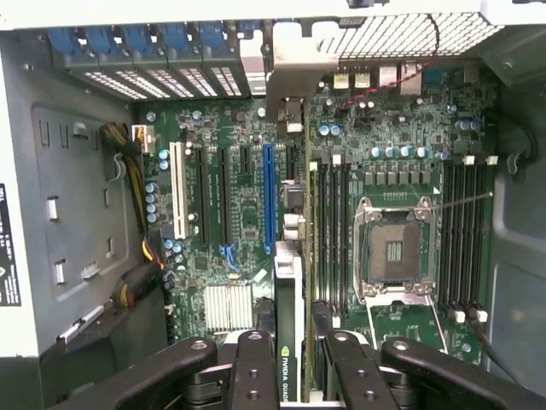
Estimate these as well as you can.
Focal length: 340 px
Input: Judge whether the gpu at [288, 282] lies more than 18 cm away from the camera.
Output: no
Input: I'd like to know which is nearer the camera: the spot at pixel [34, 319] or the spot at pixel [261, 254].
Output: the spot at pixel [34, 319]
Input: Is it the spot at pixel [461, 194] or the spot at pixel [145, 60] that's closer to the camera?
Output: the spot at pixel [145, 60]
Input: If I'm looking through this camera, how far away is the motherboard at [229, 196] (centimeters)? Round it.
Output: 31 cm
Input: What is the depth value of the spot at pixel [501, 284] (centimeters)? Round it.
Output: 30 cm
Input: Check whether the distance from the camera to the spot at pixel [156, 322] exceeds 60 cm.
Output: no
